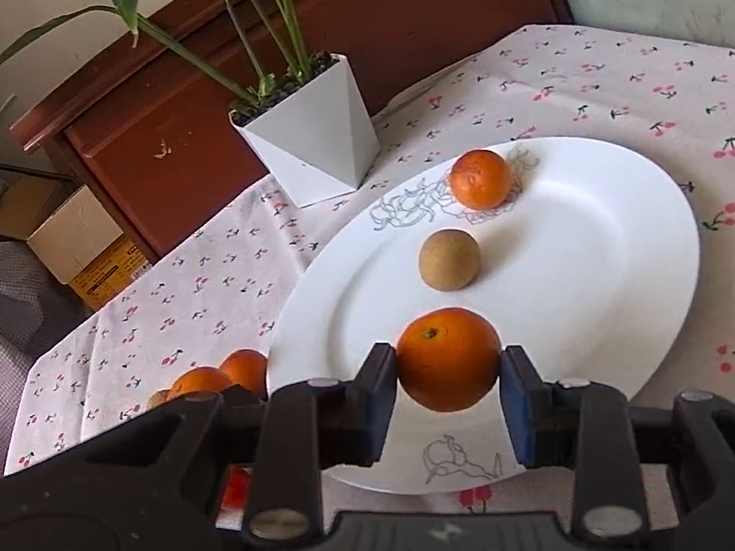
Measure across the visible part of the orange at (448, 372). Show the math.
Real size ≈ 2.5 cm
Edge pixels: (448, 308), (448, 411)
Size in the image = 411 − 308 = 103 px
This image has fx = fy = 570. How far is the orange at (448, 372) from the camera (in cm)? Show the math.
Distance from the camera = focal length × real size ÷ size in the image = 570 × 2.5 ÷ 103 = 13.8 cm
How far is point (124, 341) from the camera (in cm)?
36.6
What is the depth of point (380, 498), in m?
0.191
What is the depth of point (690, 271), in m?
0.191
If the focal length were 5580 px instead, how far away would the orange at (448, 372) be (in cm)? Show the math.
Distance from the camera = focal length × real size ÷ size in the image = 5580 × 2.5 ÷ 103 = 135.4 cm
